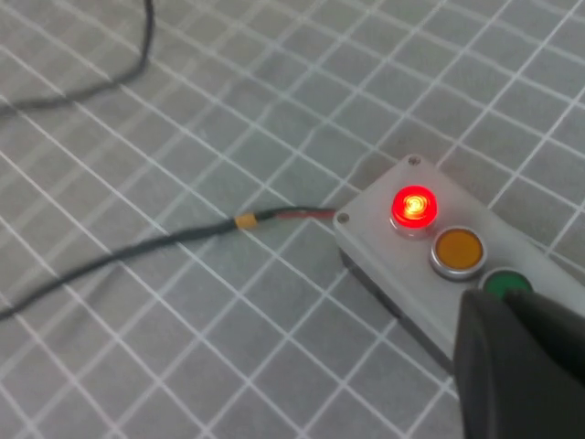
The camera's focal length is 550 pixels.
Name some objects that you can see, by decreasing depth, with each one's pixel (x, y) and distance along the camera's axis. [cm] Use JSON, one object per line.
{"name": "black cable", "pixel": [66, 99], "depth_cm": 53.4}
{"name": "black cable", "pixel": [192, 234], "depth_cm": 43.3}

